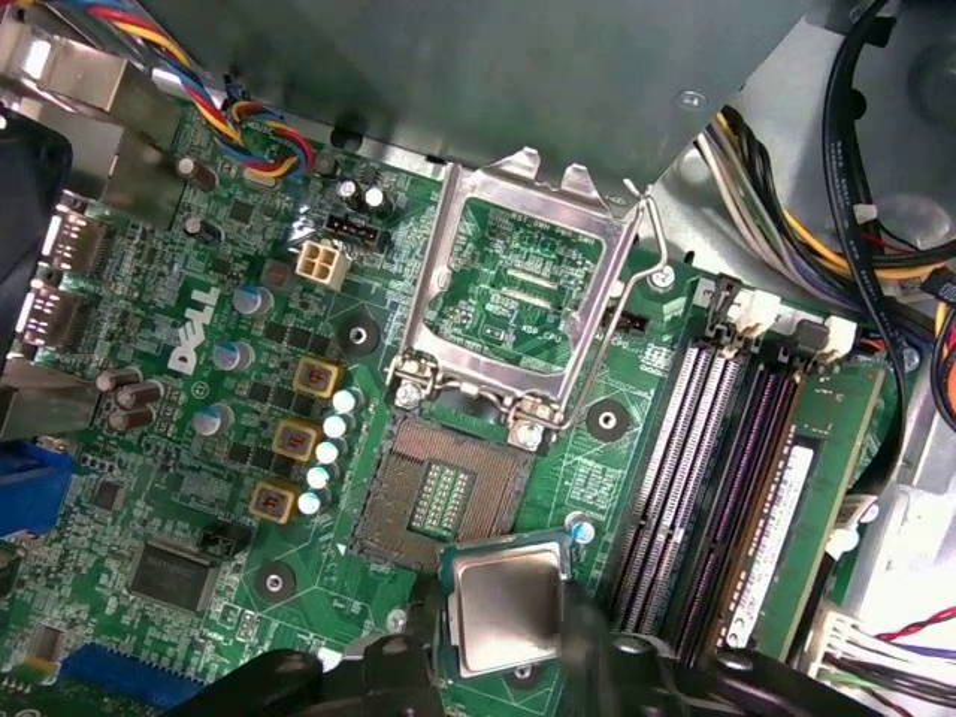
Operator: Along the viewing direction, how far away is the white logo at [196, 333]? (in m)
Robot: About 0.172 metres
Operator: Measure the width of the bare socket at [426, 501] from the image. (in m)
Robot: About 0.042 metres
Operator: Quick one: depth of the green circuit board at [598, 426]? (in m)
Robot: About 0.170 metres
Operator: how far is the bare socket at [426, 501] from the cpu at [507, 605] in real life
(in m)
Robot: About 0.036 metres
